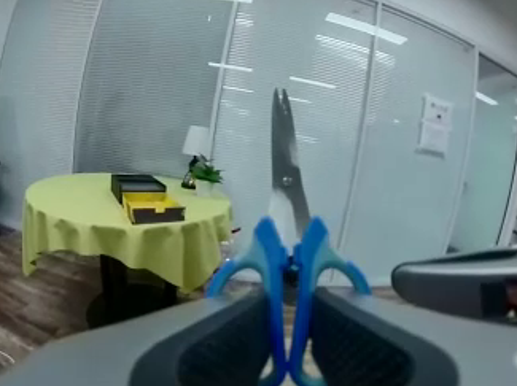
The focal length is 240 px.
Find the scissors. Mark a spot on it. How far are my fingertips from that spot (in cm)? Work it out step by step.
Where the fingertips would meet: at (297, 281), depth ≈ 11.0 cm
Scissors: at (268, 258), depth ≈ 10.8 cm
Ahead = object depth - fingertip depth = 10.8 - 11.0 = -0.2 cm
Right of the fingertips ≈ -1.4 cm
Down from the fingertips ≈ -1.3 cm
Distance = √(ahead² + right² + down²) = √((-0.2)² + (-1.4)² + (-1.3)²) = 1.9 cm
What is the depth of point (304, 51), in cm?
164.0
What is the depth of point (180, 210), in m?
0.82
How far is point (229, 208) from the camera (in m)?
1.17
